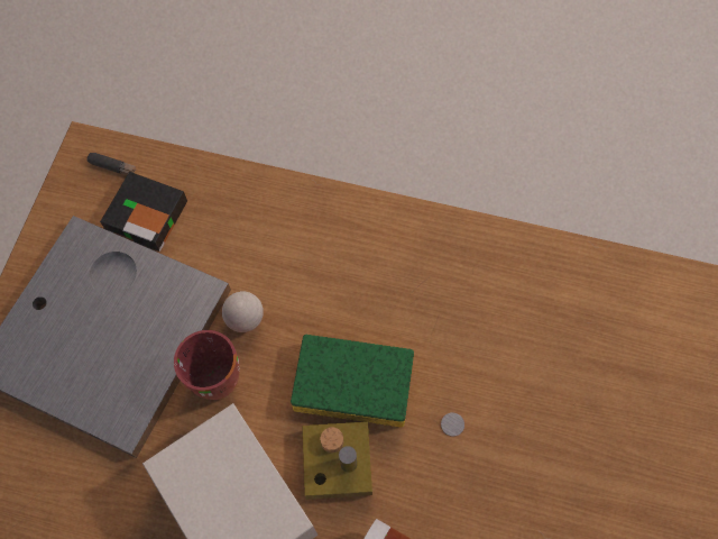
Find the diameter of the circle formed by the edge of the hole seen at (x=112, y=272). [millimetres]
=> roughly 51 millimetres
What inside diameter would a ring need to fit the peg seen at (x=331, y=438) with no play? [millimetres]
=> roughly 22 millimetres
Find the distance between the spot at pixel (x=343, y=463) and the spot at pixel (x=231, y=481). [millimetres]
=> roughly 103 millimetres
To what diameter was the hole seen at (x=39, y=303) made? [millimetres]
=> roughly 15 millimetres
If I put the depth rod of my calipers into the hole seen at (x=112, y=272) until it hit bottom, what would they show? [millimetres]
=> roughly 10 millimetres
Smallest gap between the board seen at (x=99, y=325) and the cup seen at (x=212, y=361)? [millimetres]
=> roughly 10 millimetres
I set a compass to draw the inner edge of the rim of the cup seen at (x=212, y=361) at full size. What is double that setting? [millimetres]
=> roughly 55 millimetres
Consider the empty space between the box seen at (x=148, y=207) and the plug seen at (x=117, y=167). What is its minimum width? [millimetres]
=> roughly 5 millimetres
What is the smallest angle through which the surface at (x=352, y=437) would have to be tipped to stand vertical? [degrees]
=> roughly 90 deg
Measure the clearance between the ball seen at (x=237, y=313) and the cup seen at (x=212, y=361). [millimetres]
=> roughly 25 millimetres
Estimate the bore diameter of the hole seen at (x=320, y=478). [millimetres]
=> roughly 11 millimetres
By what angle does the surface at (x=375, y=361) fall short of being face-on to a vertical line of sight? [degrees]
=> roughly 0 deg
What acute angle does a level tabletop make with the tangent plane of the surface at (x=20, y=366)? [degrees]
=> roughly 0 deg
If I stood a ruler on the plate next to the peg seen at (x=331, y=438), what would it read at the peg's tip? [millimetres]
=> roughly 14 millimetres
